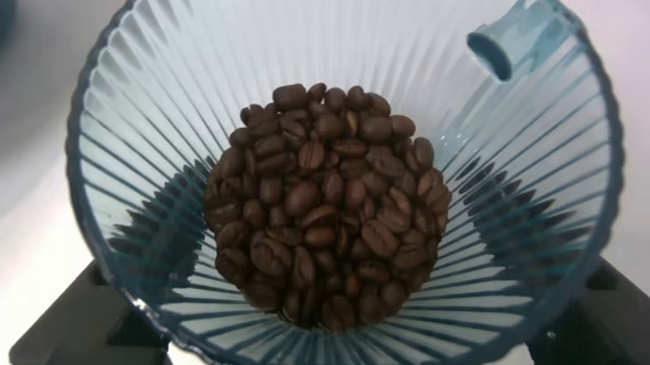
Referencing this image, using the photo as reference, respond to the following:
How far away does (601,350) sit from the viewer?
69mm

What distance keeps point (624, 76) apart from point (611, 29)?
3.3 cm

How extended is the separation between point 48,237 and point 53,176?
0.098 feet

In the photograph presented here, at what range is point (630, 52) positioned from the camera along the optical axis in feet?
0.66

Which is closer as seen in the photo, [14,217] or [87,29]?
[14,217]

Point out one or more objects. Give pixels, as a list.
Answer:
- beans (327, 221)
- cup (338, 121)

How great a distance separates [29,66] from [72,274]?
12.2cm

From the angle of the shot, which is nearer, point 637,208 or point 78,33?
point 637,208

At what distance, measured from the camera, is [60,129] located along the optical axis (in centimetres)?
17.4

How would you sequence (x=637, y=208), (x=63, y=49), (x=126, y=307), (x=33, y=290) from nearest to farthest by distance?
(x=126, y=307), (x=33, y=290), (x=637, y=208), (x=63, y=49)

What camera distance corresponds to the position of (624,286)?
0.08 metres

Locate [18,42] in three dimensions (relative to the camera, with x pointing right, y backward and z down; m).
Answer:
(-0.172, -0.195, -0.079)

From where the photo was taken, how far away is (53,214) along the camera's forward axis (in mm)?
157

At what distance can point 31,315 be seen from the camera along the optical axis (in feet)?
0.46

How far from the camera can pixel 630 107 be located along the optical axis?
0.618 ft

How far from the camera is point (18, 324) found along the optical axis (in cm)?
13.9

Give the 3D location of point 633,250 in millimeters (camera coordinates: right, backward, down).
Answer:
(135, -159, 30)
